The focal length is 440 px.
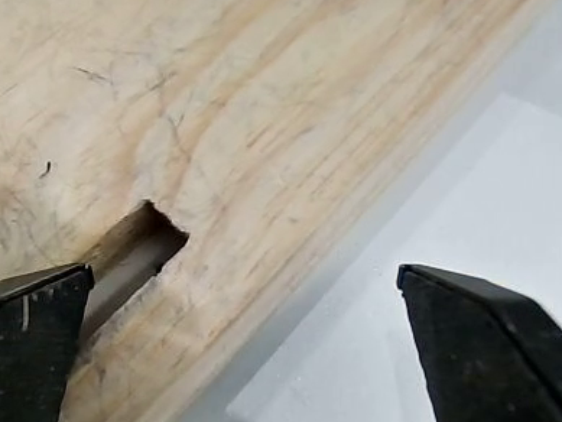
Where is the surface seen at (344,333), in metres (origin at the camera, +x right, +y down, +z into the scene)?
(0.018, 0.035, 0.124)

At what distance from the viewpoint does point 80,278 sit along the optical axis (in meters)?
0.088

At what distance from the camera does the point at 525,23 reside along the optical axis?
0.154 meters

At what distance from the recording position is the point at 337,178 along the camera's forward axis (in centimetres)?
11.3

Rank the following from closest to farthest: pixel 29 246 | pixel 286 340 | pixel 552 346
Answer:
pixel 552 346 < pixel 29 246 < pixel 286 340

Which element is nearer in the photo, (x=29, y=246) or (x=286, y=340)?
(x=29, y=246)

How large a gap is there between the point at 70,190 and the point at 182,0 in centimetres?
6.6

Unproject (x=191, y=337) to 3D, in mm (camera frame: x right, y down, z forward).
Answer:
(-19, 28, 92)

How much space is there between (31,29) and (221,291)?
0.295ft

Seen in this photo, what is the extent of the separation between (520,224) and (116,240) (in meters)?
0.123

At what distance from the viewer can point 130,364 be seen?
0.087m

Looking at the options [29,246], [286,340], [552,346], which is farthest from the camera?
[286,340]

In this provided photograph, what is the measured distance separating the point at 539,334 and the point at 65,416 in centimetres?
8.5

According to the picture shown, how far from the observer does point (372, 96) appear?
123mm

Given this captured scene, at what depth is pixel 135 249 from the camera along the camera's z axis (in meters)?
0.104

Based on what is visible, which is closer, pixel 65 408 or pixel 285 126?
pixel 65 408

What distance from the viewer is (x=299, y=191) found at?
0.360ft

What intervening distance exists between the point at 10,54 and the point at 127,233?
6.0 centimetres

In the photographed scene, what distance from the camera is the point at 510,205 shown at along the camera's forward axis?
0.486 ft

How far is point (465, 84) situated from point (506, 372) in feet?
0.308

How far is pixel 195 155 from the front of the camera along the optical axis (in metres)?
0.110

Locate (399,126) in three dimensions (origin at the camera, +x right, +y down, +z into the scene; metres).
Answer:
(0.031, -0.022, 0.120)
